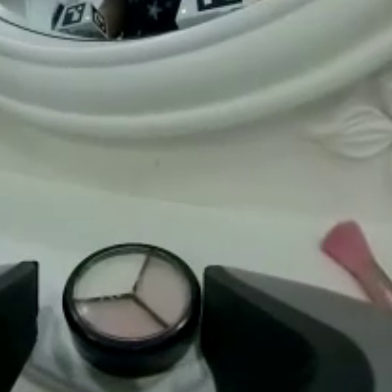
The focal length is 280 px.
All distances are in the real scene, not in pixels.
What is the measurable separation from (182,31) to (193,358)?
0.131 m

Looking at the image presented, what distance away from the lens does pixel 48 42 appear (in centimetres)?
12.7

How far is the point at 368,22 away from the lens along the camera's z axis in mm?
99

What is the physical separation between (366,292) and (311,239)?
0.040 m

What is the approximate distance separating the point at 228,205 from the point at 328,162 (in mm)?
59

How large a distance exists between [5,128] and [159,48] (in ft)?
0.433

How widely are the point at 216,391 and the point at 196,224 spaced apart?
88 millimetres

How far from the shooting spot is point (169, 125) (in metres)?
0.136

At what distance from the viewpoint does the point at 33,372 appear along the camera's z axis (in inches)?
3.51

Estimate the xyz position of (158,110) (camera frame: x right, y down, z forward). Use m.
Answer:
(-0.017, -0.040, 0.132)

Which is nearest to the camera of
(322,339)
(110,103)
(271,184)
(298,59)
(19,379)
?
(322,339)

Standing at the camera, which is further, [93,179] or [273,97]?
[93,179]

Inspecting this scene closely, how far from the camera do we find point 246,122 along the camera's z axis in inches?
5.22

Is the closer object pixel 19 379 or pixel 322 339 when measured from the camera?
pixel 322 339

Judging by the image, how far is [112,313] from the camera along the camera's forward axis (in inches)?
3.65

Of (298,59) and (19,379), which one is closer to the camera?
(19,379)

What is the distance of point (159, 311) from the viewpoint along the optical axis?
0.313 feet

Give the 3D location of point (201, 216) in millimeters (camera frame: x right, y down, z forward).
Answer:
(3, 12, 171)

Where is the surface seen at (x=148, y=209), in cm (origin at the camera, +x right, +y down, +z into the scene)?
(-2.8, 0.8, 17.2)

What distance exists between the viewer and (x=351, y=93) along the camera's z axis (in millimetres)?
126

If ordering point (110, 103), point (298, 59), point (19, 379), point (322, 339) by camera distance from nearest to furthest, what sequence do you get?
point (322, 339) → point (19, 379) → point (298, 59) → point (110, 103)

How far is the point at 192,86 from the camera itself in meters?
0.122

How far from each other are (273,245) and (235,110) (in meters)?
0.073
